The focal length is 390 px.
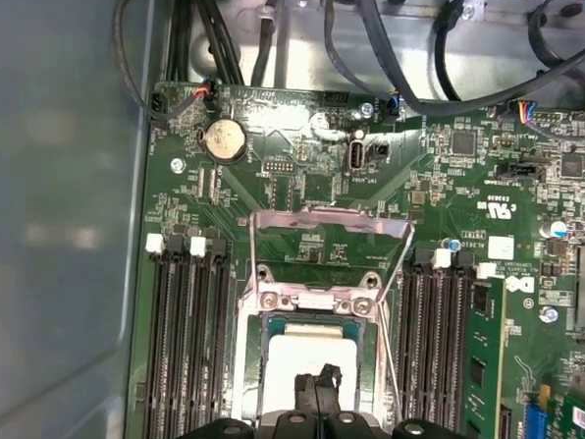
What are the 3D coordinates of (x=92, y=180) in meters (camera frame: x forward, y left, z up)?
(0.151, 0.078, 0.015)

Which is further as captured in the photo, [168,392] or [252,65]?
[252,65]

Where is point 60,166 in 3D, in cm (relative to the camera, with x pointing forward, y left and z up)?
(12.9, 7.7, 1.8)

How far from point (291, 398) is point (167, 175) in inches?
4.98

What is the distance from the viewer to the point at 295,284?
0.193 metres

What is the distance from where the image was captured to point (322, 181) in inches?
7.91

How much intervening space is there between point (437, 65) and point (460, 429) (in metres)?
0.189

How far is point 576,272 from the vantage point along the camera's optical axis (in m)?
0.200

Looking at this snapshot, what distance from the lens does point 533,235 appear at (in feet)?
0.659

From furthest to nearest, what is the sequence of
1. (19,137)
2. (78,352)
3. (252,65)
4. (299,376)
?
1. (252,65)
2. (299,376)
3. (78,352)
4. (19,137)

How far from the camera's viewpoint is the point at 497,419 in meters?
0.163

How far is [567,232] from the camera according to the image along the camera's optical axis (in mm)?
202

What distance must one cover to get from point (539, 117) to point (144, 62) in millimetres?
206

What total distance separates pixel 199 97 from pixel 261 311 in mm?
114

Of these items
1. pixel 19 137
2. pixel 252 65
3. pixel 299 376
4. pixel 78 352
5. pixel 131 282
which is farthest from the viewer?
pixel 252 65

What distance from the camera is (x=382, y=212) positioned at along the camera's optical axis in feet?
0.647

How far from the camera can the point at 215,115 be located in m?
0.202

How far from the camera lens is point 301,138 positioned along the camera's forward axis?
0.663 ft

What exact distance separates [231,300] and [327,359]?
5.5 centimetres

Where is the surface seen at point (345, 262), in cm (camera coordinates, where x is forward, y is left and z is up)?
(19.8, -2.7, -2.2)

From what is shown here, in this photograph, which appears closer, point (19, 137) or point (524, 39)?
point (19, 137)

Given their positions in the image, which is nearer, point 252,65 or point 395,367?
point 395,367

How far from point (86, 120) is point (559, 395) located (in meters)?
0.236
